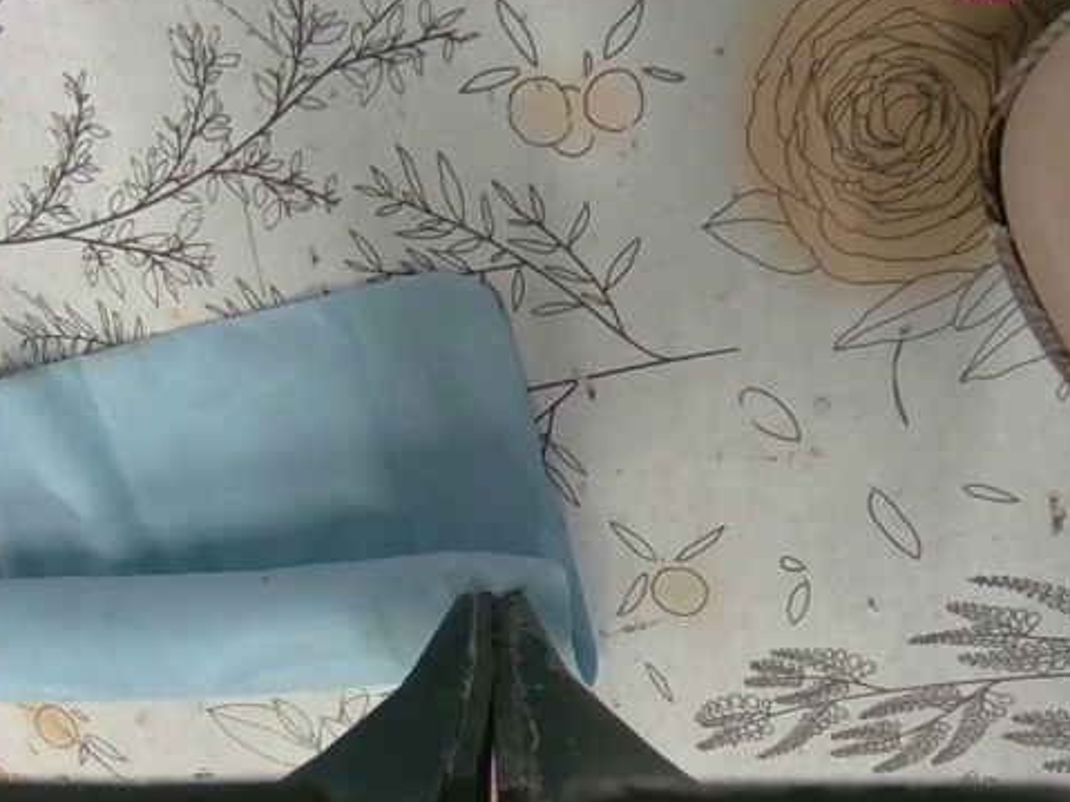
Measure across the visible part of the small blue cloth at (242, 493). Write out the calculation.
Physical size ~ 7.0 cm
Endpoints: (226, 323), (261, 692)
Apparent size = sqrt((261 - 226)**2 + (692 - 323)**2) = 371 px
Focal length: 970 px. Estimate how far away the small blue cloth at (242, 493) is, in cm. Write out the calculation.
Depth = focal length * physical size / apparent size = 970 * 7.0 / 371 = 18.3 cm
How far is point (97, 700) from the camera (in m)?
0.20
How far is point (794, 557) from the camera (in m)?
0.15
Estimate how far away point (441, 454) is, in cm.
16.2
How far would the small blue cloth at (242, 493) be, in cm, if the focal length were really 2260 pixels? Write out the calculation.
Depth = focal length * physical size / apparent size = 2260 * 7.0 / 371 = 42.6 cm
